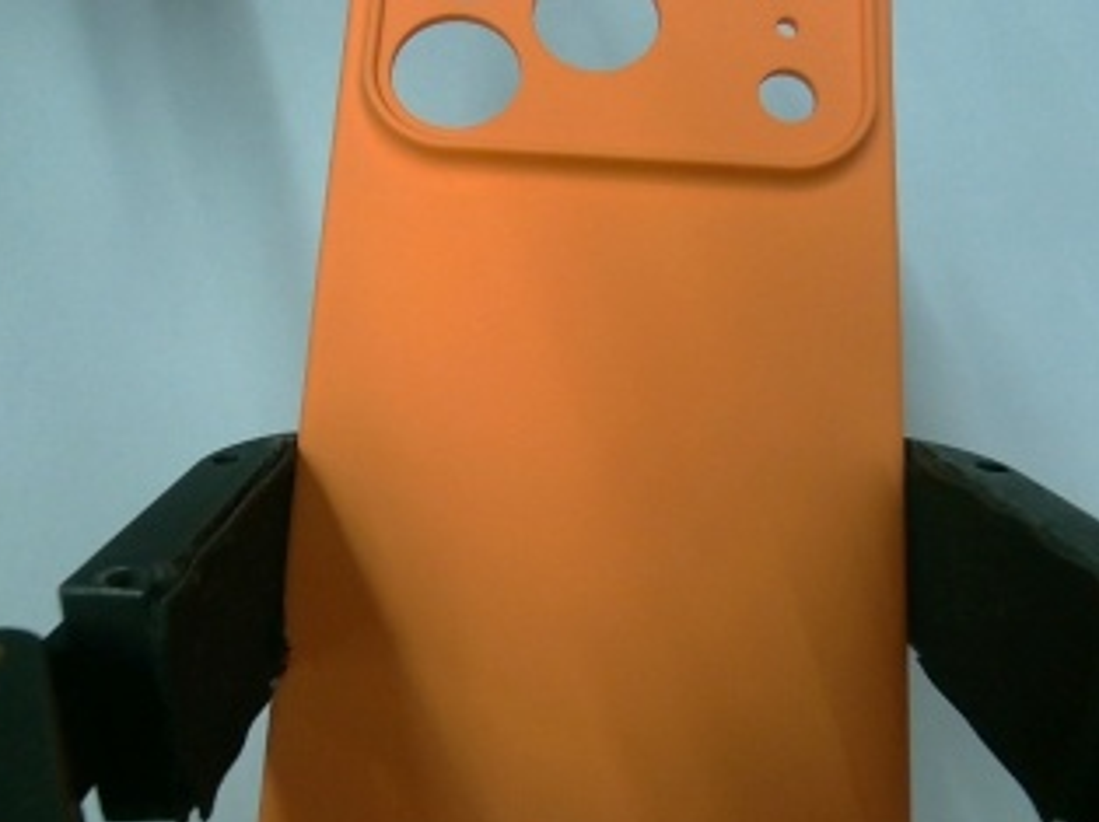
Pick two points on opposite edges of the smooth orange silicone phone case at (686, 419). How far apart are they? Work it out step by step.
Real size ≈ 6.4 cm
Edge pixels: (306, 419), (897, 419)
Size in the image = 897 - 306 = 591 px
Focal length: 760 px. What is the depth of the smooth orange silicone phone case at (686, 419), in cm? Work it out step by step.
Distance = focal length * real size / size in the image = 760 * 6.4 / 591 = 8.2 cm
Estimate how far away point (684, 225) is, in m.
0.09
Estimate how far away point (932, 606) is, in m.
0.08
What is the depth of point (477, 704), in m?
0.08
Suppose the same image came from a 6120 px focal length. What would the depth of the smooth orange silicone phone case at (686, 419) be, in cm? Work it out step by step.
Distance = focal length * real size / size in the image = 6120 * 6.4 / 591 = 66.3 cm
